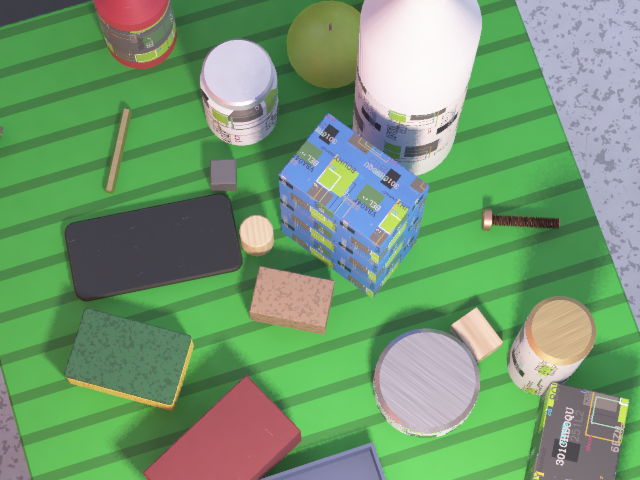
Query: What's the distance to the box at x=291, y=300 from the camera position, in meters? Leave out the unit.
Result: 1.38
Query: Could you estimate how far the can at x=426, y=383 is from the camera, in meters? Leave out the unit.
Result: 1.36
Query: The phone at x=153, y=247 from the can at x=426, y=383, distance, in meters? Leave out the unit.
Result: 0.25
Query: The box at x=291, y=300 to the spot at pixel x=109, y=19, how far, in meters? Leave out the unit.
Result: 0.27
